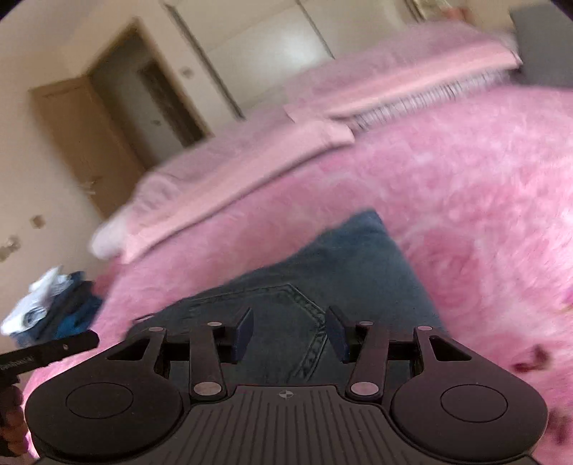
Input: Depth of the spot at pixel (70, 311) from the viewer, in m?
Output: about 0.529 meters
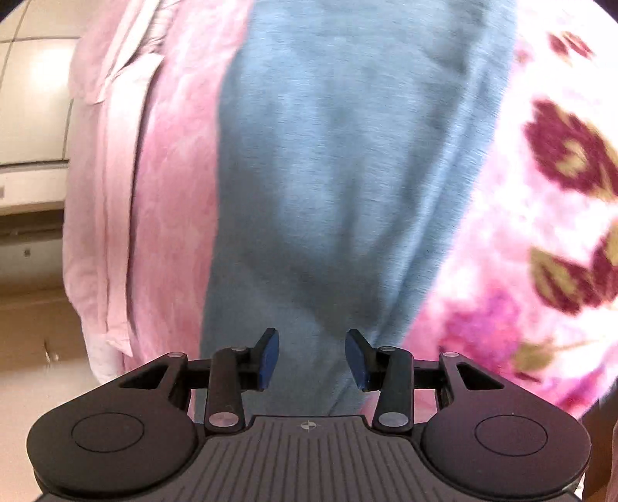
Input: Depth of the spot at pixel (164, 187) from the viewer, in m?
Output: about 0.422 meters
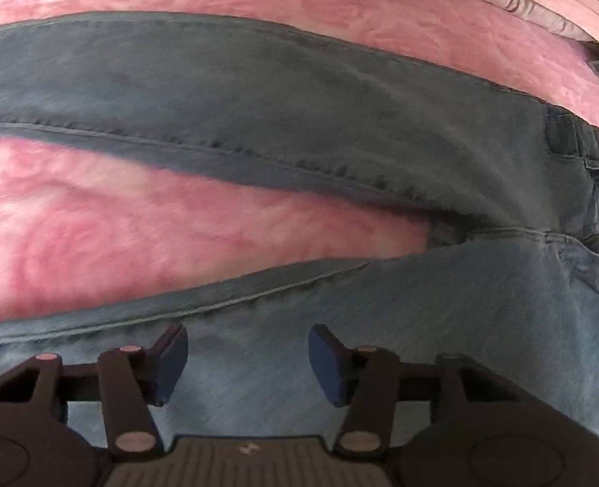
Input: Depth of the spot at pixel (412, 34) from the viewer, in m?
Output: about 0.444 meters
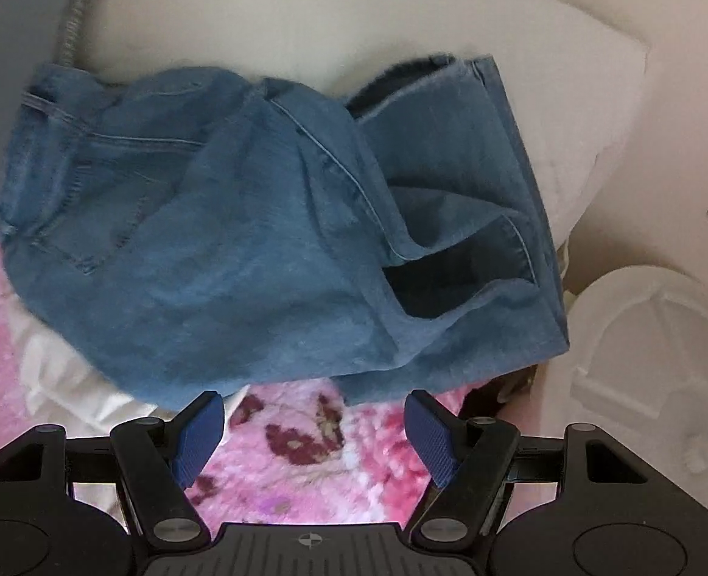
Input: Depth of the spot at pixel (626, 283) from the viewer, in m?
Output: about 0.506 meters
